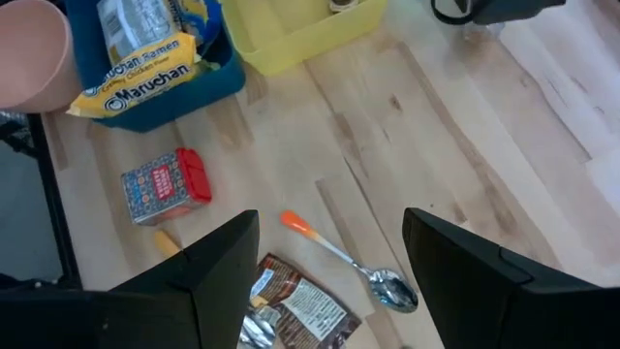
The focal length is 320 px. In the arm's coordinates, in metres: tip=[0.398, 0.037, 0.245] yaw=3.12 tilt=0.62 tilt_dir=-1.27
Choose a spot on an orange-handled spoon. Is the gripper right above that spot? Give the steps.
Orange-handled spoon: at (339, 256)
Spot straight below the gripper: (367, 238)
Error right in the picture ~ -0.031 m
Error up in the picture ~ -0.019 m
Picture right, in the arm's axes = (cos(yaw), sin(yaw)) = (cos(3.12), sin(3.12)) = (-1.000, 0.022)
Picture up, in the arm's axes = (-sin(yaw), cos(yaw)) = (-0.022, -1.000)
Move = error right * picture right + error up * picture up = -0.031 * (-1.000, 0.022) + (-0.019) * (-0.022, -1.000) = (0.031, 0.018) m
Target = tip + move = (0.398, 0.037) + (0.031, 0.018) = (0.429, 0.055) m
Length of the move = sqrt(0.031**2 + 0.018**2) = 0.036 m
Lined up (within 0.02 m)? 0.036 >= 0.02, so no
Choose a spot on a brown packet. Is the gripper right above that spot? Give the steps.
Brown packet: at (301, 310)
Spot straight below the gripper: (367, 238)
Error right in the picture ~ -0.071 m
Error up in the picture ~ -0.076 m
Picture right, in the arm's axes = (cos(yaw), sin(yaw)) = (cos(3.12), sin(3.12)) = (-1.000, 0.022)
Picture up, in the arm's axes = (-sin(yaw), cos(yaw)) = (-0.022, -1.000)
Move = error right * picture right + error up * picture up = -0.071 * (-1.000, 0.022) + (-0.076) * (-0.022, -1.000) = (0.073, 0.074) m
Target = tip + move = (0.398, 0.037) + (0.073, 0.074) = (0.471, 0.111) m
Length of the move = sqrt(0.073**2 + 0.074**2) = 0.104 m
Lined up (within 0.02 m)? 0.104 >= 0.02, so no
